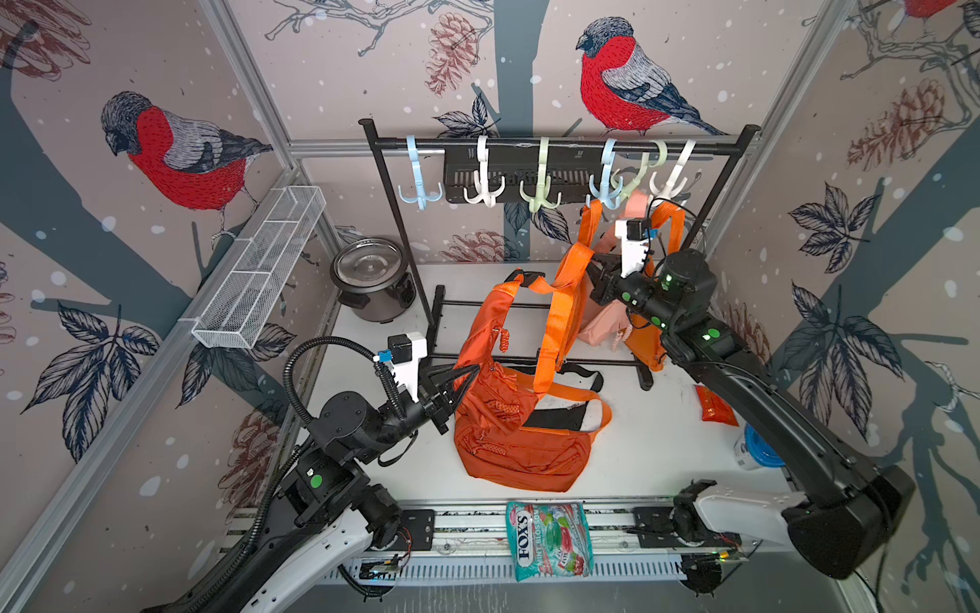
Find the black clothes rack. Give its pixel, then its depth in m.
(705, 139), 0.936 m
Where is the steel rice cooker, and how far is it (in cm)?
(372, 278), 98.4 cm
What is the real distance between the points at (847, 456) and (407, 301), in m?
0.93
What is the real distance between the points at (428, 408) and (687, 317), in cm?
38.0
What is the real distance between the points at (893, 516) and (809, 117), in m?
0.78
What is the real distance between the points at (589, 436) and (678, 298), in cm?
45.7
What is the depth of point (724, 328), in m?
0.52
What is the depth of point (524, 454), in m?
0.83
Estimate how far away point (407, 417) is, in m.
0.52
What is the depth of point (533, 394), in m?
0.71
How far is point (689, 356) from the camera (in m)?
0.51
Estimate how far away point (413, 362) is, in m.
0.50
